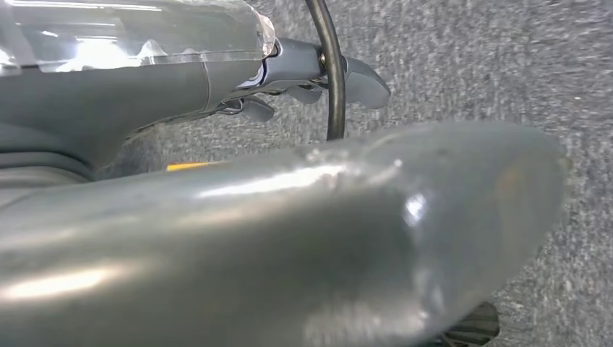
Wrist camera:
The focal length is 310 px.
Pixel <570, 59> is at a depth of 53 cm.
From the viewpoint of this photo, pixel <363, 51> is 68 cm away.
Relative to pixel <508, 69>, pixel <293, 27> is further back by 18 cm.
